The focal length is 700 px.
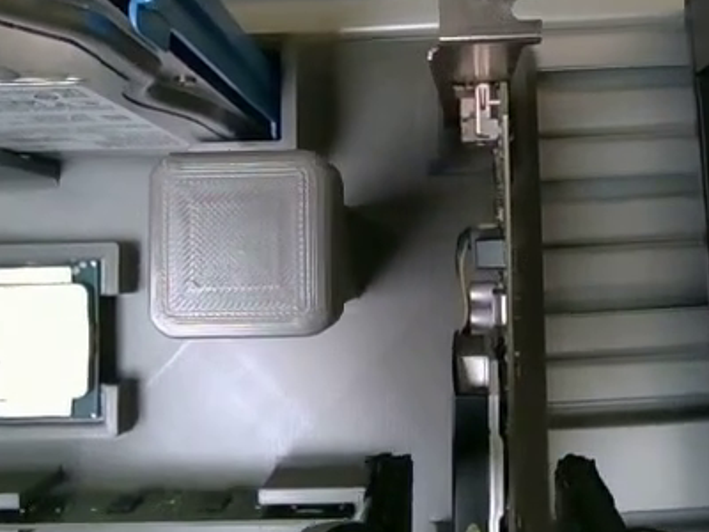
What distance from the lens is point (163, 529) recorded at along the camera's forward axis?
252 mm

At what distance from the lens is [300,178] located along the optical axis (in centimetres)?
10.7

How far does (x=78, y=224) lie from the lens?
0.26 meters

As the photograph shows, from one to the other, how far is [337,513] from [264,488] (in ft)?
0.08

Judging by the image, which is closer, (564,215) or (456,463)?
(456,463)

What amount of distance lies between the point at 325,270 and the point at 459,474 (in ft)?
0.28

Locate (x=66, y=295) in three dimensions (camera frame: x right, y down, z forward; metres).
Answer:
(-0.095, 0.009, 0.242)

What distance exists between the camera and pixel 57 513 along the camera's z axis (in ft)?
0.78

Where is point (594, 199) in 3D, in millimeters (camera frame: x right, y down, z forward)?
(87, -24, 244)

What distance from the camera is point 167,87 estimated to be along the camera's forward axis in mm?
162

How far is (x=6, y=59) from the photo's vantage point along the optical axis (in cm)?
13.6

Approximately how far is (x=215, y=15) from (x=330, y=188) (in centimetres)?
7.1

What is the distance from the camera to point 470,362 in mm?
171

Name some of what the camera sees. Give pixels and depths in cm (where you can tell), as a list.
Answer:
- gpu [504,314]: 16.7 cm
- clear square block [243,243]
- processor [29,341]: 24.3 cm
- memory stick [126,506]: 24.0 cm
- silver end bracket [484,32]: 12.5 cm
- grey parts tray [217,421]: 25.1 cm

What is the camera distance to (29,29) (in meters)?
0.12

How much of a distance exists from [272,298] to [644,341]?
0.587ft

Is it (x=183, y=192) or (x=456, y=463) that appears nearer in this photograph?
(x=183, y=192)

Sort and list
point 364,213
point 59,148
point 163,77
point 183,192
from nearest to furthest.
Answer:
point 183,192 → point 163,77 → point 59,148 → point 364,213
